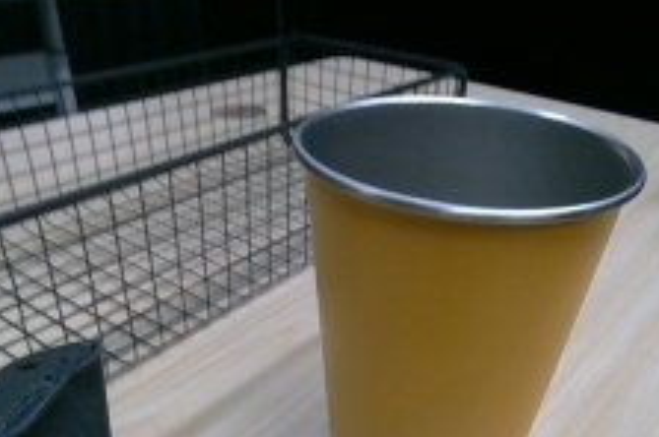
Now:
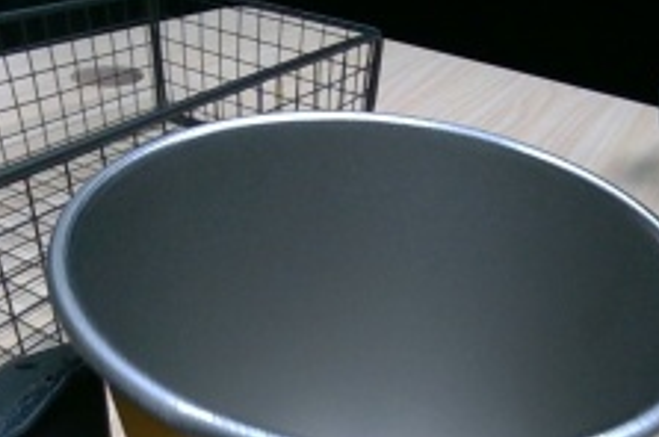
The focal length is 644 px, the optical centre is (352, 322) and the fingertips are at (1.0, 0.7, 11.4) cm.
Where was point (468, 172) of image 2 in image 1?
[517, 132]
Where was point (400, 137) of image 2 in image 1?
[467, 114]
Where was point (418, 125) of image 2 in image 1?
[486, 103]
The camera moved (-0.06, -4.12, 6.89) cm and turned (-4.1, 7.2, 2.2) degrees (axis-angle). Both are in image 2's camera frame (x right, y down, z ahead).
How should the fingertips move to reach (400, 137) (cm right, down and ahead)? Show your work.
In image 1: (467, 114)
Lens distortion: small
Corrected for the turn = (467, 114) rotated by (4.1, -7.2, -2.2) degrees = (378, 62)
Parallax in y = 62 - 137 = -75 px
Pixels from centre = 62 - 322 = -260 px
Depth = (focal length × move down - pixels from centre × move ahead) / parallax = (644 × (-4.12) - (-260) × 6.89) / (-75) = (-2653.28 - (-1791.4)) / (-75) = -861.88 / (-75) = 11.5 cm
Right of the camera = (x - centre x) × depth / focal length = (400 - 352) × 11.5 / 644 = 0.9 cm
Down from the camera = (y - centre y) × depth / focal length = (137 - 322) × 11.5 / 644 = -3.3 cm
From the fingertips = (right, down, depth) - fingertips = (0.9, -3.3, 11.5) - (1.0, 0.7, 11.4) = (-0.1, -4.0, 0.1) cm
If I closed now, would that point be between the fingertips? no
